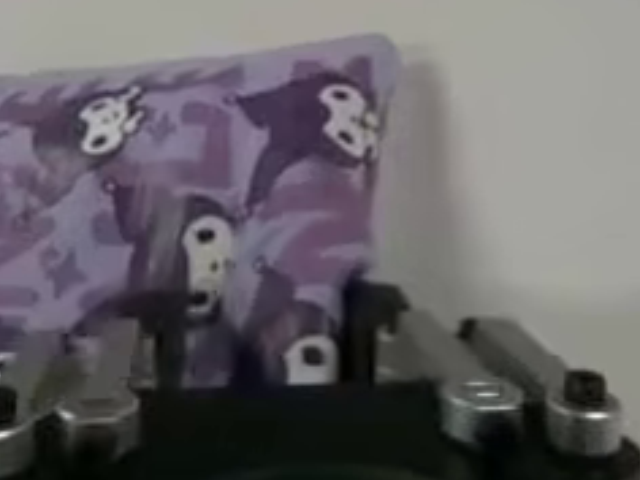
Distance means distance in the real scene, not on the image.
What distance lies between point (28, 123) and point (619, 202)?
0.19 m

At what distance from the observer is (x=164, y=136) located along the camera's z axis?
268 millimetres

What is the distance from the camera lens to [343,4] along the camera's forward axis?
0.33 meters

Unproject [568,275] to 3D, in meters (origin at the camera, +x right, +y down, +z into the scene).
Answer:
(0.060, 0.008, 0.223)

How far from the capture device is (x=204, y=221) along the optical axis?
0.26m

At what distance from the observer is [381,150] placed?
0.27 meters

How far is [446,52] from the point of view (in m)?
0.30

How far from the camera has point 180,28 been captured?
35.7 cm

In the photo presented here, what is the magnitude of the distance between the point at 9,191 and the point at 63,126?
0.093 feet

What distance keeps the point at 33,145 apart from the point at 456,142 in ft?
0.46

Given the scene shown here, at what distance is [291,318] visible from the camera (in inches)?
9.51

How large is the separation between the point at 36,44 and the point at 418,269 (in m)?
0.23

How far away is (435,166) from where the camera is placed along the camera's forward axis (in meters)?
0.26

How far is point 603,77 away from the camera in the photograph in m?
0.27

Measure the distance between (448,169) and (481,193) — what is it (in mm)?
15

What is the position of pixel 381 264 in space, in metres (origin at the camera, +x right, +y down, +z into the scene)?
(0.016, 0.006, 0.244)

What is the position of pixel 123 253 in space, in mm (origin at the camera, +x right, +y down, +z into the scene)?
(-58, 4, 265)

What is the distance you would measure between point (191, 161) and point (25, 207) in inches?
2.32
